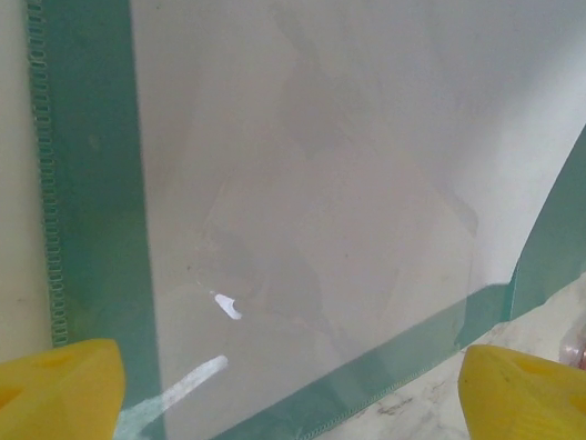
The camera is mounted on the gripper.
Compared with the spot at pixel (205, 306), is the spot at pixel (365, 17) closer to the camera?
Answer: No.
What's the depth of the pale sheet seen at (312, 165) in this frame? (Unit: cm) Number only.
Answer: 13.9
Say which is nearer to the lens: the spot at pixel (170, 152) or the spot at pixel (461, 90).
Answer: spot at pixel (170, 152)
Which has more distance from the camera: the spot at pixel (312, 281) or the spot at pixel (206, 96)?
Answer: spot at pixel (312, 281)
